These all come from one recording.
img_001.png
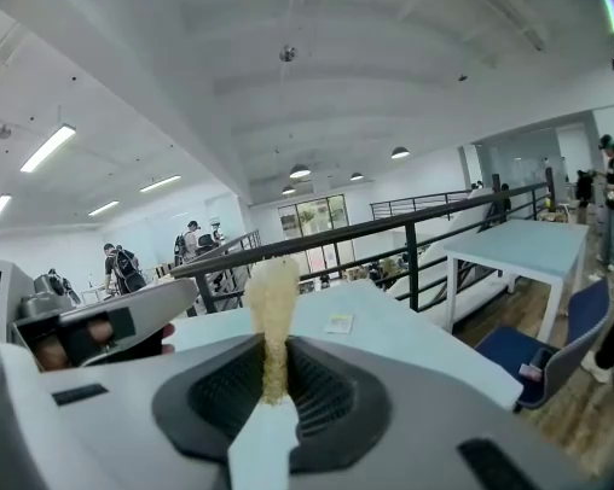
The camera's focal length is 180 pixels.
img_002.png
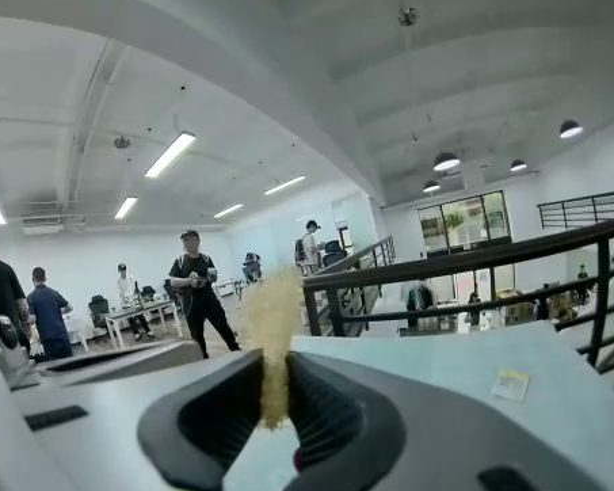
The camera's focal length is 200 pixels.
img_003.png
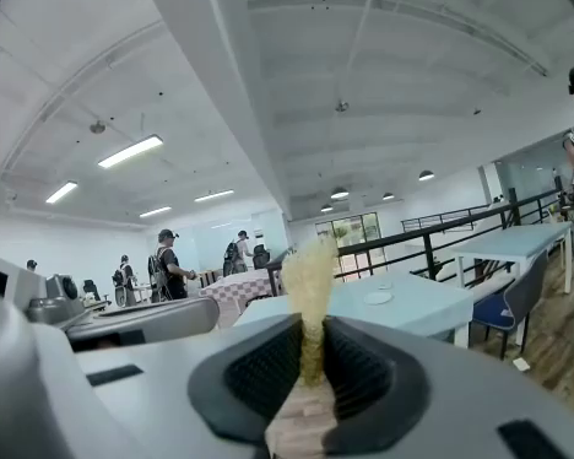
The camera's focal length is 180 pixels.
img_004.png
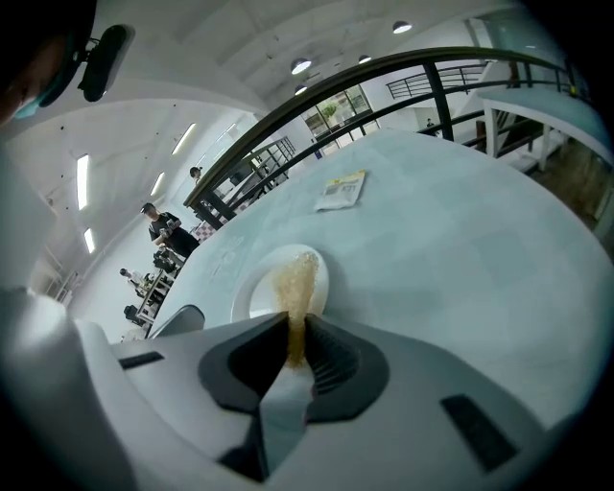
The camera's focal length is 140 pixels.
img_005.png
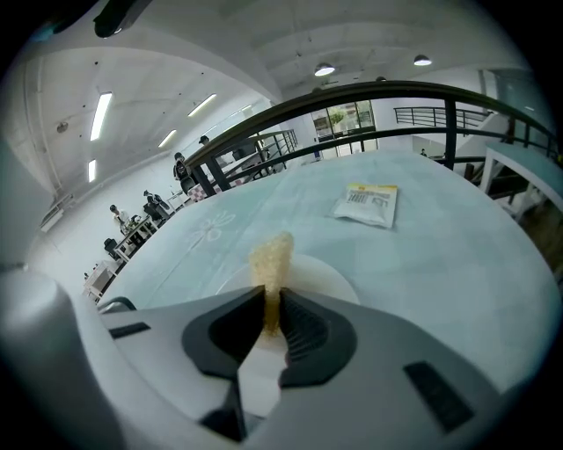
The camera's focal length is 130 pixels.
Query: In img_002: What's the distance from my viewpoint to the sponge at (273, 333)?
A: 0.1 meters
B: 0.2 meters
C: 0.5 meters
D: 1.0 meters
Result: A
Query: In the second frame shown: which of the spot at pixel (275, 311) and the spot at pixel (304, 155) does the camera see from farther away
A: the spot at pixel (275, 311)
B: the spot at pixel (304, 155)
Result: B
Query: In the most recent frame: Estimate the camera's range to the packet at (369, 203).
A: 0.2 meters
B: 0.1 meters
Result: A
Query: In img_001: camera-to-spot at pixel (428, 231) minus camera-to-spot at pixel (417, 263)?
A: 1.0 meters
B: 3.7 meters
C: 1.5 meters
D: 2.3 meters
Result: B
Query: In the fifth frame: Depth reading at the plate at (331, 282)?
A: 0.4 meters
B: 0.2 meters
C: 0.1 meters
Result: C
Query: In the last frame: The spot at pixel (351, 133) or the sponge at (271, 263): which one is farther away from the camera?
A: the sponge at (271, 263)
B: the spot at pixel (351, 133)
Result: B
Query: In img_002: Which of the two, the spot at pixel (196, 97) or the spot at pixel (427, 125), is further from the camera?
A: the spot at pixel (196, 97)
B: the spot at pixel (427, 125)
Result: B
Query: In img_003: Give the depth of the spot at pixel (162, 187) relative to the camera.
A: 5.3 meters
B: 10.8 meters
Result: A
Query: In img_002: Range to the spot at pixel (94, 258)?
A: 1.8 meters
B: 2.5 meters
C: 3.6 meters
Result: C
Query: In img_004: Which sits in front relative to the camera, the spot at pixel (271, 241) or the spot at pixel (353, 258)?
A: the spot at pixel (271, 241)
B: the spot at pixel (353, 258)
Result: B
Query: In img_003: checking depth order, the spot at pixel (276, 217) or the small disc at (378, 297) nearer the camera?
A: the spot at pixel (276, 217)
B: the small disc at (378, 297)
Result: B
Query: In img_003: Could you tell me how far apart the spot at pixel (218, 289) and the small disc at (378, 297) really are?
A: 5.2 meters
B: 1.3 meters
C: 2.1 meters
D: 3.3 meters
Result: C
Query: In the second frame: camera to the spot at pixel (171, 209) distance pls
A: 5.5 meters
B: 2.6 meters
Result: A
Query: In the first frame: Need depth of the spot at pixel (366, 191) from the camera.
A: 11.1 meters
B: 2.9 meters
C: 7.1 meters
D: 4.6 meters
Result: C
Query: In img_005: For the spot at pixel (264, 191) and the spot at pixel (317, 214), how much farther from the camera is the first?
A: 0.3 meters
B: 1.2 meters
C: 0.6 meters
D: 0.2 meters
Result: D
